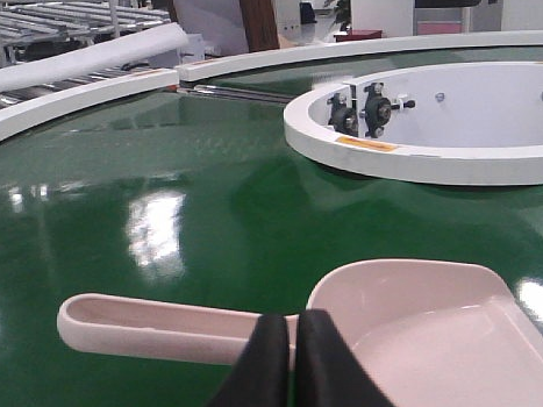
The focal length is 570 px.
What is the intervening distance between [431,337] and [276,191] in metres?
0.33

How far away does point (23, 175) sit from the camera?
32.23 inches

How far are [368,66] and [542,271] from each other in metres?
1.10

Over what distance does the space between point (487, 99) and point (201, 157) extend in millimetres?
628

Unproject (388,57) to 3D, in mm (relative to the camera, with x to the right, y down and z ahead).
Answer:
(323, -403, 1578)

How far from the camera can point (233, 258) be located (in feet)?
1.74

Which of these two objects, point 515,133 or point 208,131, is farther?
point 515,133

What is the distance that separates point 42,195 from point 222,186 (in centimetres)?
22.6

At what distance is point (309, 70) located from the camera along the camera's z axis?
149.6 cm

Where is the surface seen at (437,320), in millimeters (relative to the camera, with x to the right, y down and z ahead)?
(118, 83, 405)

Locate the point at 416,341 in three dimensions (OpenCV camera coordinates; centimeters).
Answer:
(9.8, 9.3, 38.6)

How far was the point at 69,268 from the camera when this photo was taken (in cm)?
54.1

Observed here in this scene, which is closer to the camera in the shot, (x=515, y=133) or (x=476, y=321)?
(x=476, y=321)

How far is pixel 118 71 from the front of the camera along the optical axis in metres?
1.80

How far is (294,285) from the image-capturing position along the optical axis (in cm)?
47.4

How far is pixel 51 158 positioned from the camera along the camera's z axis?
2.913 feet

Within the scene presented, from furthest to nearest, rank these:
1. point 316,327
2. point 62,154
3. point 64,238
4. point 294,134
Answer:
point 62,154, point 294,134, point 64,238, point 316,327

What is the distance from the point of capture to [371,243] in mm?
532

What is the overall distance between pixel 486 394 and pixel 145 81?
1162mm

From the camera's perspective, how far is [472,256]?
49.2 centimetres

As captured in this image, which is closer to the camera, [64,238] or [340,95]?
[64,238]

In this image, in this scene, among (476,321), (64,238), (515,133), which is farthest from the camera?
(515,133)

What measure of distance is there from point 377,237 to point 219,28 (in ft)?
5.74
